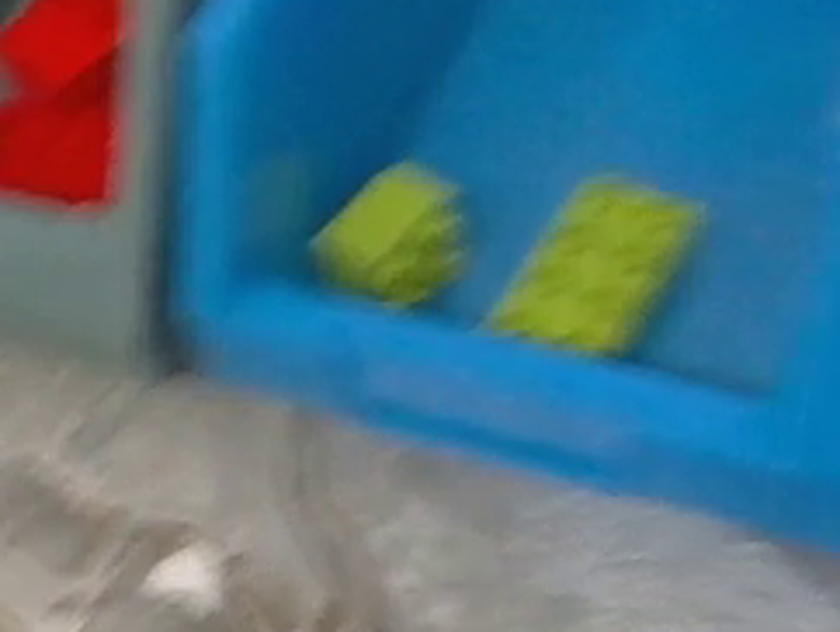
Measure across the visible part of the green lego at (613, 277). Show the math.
Actual size ~ 3.5 cm
Edges: (542, 236), (653, 301)
Size in the image = sqrt((653 - 542)**2 + (301 - 236)**2) = 129 px
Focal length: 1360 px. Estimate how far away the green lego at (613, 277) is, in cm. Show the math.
Depth = focal length * actual size / size in the image = 1360 * 3.5 / 129 = 36.9 cm
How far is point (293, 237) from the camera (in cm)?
35.7
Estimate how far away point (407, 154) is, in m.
0.414
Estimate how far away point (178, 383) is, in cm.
39.5
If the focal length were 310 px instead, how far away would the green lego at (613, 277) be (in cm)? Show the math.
Depth = focal length * actual size / size in the image = 310 * 3.5 / 129 = 8.4 cm
